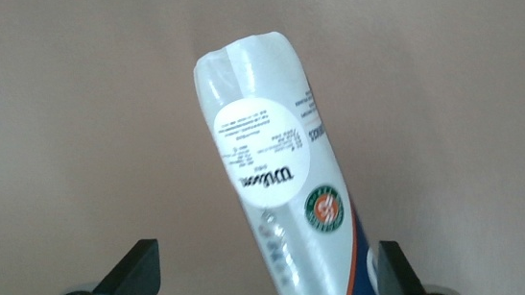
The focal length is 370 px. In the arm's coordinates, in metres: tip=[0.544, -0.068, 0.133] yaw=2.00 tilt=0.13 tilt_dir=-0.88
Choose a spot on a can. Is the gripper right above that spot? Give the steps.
Can: pixel (280, 205)
Going straight down, the gripper lands at: (289, 209)
Gap right in the picture ≈ -0.005 m
Gap up in the picture ≈ 0.003 m
Picture right, in the arm's axes = (cos(yaw), sin(yaw)) = (cos(2.00), sin(2.00)) = (-0.416, 0.909)
Picture up, in the arm's axes = (-sin(yaw), cos(yaw)) = (-0.909, -0.416)
Move = gap right × picture right + gap up × picture up = -0.005 × (-0.416, 0.909) + 0.003 × (-0.909, -0.416) = (-0.001, -0.006) m
Goal = tip + move = (0.544, -0.068) + (-0.001, -0.006) = (0.543, -0.074) m
Length of the move = √((-0.001)² + (-0.006)²) = 0.006 m
Lined up (within 0.02 m)? 0.006 < 0.02, so yes
